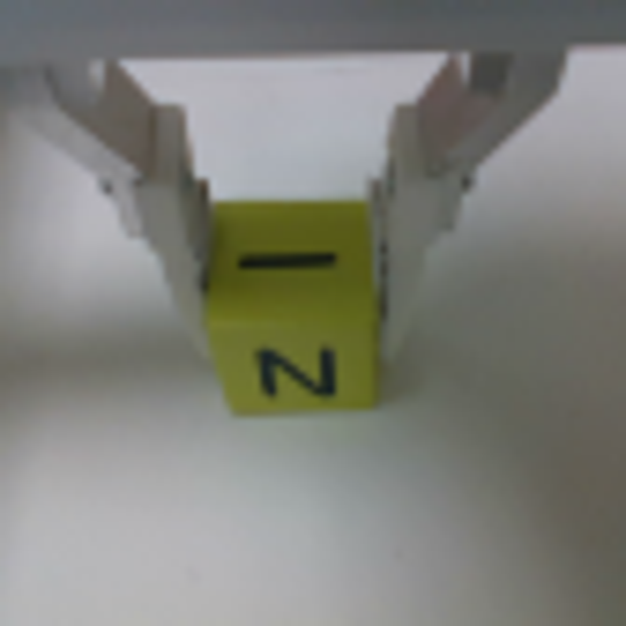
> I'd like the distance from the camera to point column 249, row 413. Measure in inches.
It's about 7.0 in away.
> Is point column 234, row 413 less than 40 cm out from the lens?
Yes
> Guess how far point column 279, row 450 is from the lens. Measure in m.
Roughly 0.175 m from the viewpoint.
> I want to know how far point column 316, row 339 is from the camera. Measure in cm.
About 17.1 cm.
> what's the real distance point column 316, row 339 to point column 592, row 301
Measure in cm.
6.8 cm
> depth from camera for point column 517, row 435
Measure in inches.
Estimated at 6.8 in.
